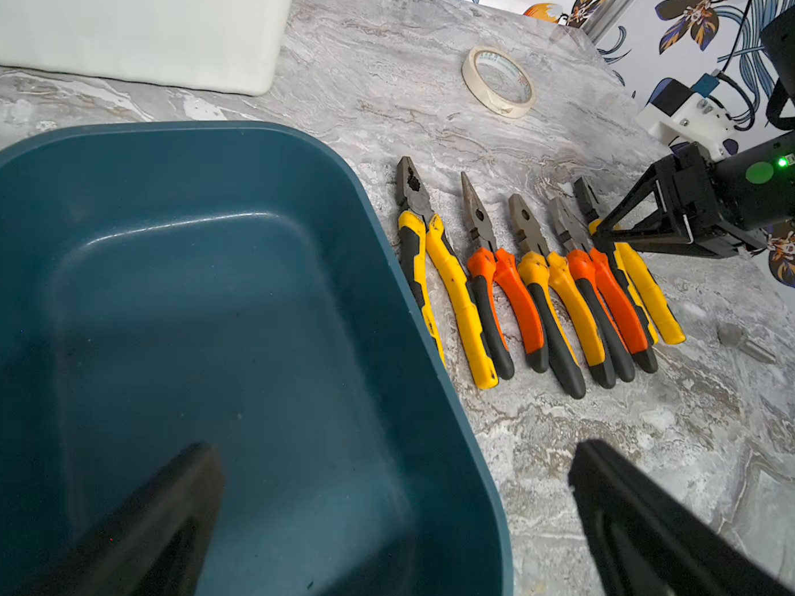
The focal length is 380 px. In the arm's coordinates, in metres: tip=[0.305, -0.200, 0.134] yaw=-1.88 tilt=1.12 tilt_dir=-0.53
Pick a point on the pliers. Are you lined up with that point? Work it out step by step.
Pliers: at (492, 265)
Spot straight below the gripper: (299, 498)
Offset right in the picture ≈ 0.122 m
Offset up in the picture ≈ 0.143 m
Picture right, in the arm's axes = (cos(yaw), sin(yaw)) = (cos(-1.88), sin(-1.88)) = (-0.304, -0.953)
Picture up, in the arm's axes = (-sin(yaw), cos(yaw)) = (0.953, -0.304)
Move = offset right × picture right + offset up × picture up = 0.122 × (-0.304, -0.953) + 0.143 × (0.953, -0.304) = (0.099, -0.160) m
New position = tip + move = (0.305, -0.200) + (0.099, -0.160) = (0.404, -0.360) m
Length of the move = √(0.099² + (-0.160)²) = 0.188 m
Lined up (within 0.02 m)? 0.188 ≥ 0.02, so no
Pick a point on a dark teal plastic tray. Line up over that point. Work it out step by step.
Dark teal plastic tray: at (171, 296)
Spot straight below the gripper: (299, 498)
Offset right in the picture ≈ -0.079 m
Offset up in the picture ≈ 0.084 m
Picture right, in the arm's axes = (cos(yaw), sin(yaw)) = (cos(-1.88), sin(-1.88)) = (-0.304, -0.953)
Picture up, in the arm's axes = (-sin(yaw), cos(yaw)) = (0.953, -0.304)
Move = offset right × picture right + offset up × picture up = -0.079 × (-0.304, -0.953) + 0.084 × (0.953, -0.304) = (0.104, 0.050) m
New position = tip + move = (0.305, -0.200) + (0.104, 0.050) = (0.409, -0.150) m
Length of the move = √(0.104² + 0.050²) = 0.115 m
Lined up already (within 0.02 m)? 0.115 ≥ 0.02, so no
